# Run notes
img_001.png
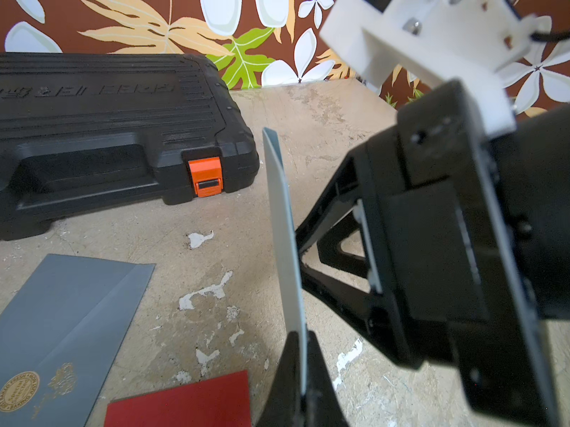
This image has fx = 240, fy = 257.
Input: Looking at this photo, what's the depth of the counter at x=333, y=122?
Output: In camera coordinates, the counter at x=333, y=122 has a depth of 51.8 cm.
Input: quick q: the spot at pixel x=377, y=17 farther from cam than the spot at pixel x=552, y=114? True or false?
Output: True
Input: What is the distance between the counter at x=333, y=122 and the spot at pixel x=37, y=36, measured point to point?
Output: The direct distance between the counter at x=333, y=122 and the spot at pixel x=37, y=36 works out to 50.1 cm.
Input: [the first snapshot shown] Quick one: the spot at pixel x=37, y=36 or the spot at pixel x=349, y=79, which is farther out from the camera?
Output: Of the two, the spot at pixel x=349, y=79 and the spot at pixel x=37, y=36, the farther is the spot at pixel x=349, y=79.
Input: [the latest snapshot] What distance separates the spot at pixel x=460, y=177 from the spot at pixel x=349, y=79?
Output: The straight-line distance between the spot at pixel x=460, y=177 and the spot at pixel x=349, y=79 is 74.2 cm.
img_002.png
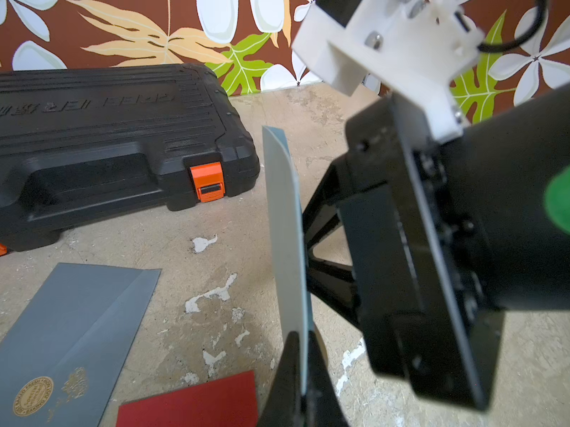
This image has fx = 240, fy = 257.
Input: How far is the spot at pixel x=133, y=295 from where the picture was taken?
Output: The distance from the camera to the spot at pixel x=133, y=295 is 26.7 cm.
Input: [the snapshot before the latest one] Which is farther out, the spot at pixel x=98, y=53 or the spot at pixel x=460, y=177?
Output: Depth comparison of the spot at pixel x=98, y=53 and the spot at pixel x=460, y=177: the farther is the spot at pixel x=98, y=53.
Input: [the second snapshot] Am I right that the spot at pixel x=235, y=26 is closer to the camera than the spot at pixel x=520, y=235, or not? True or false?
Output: False
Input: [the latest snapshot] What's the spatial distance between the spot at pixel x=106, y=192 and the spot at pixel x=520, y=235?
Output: The estimated distance from the spot at pixel x=520, y=235 to the spot at pixel x=106, y=192 is 34.6 cm.
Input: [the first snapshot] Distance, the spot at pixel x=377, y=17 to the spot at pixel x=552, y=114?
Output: The spot at pixel x=552, y=114 lies at a distance from the spot at pixel x=377, y=17 of about 6.4 cm.
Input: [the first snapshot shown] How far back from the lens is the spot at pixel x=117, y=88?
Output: The spot at pixel x=117, y=88 sits 34.4 cm from the camera.
